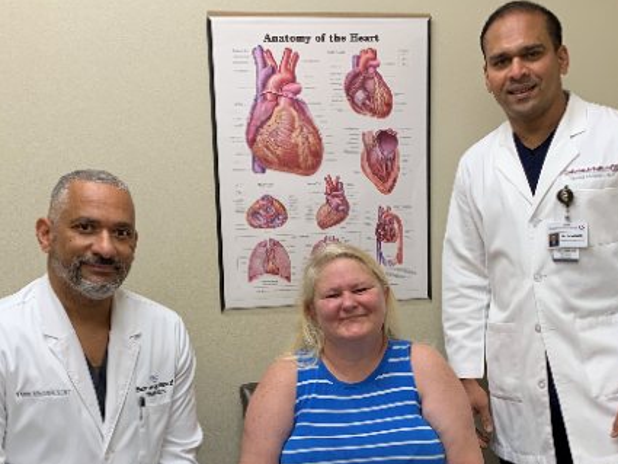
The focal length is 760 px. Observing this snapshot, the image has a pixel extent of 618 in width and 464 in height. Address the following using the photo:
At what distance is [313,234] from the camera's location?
7.80 ft

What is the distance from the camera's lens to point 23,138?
222 cm

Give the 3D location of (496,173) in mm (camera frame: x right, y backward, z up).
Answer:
(511, -2051, 158)

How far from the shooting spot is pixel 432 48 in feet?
7.81

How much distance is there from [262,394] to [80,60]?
1099 millimetres

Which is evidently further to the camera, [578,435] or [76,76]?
[76,76]

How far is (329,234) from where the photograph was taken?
2387mm

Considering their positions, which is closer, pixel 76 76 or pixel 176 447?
pixel 176 447

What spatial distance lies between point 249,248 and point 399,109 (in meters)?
0.63

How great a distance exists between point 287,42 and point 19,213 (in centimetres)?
92

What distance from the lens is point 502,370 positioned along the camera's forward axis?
6.68 ft

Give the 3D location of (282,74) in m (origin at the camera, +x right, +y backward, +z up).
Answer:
(-0.08, -2.32, 0.47)

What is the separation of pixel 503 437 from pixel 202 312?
0.97m

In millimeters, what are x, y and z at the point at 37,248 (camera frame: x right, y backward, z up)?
(-784, -2251, -48)

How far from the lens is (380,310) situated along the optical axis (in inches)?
72.8

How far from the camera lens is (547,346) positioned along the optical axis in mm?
1938

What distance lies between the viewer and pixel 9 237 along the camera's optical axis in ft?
7.35

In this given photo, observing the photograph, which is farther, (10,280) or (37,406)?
(10,280)

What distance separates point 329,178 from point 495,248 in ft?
1.92

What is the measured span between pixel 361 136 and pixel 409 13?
400 millimetres

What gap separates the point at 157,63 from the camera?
226cm
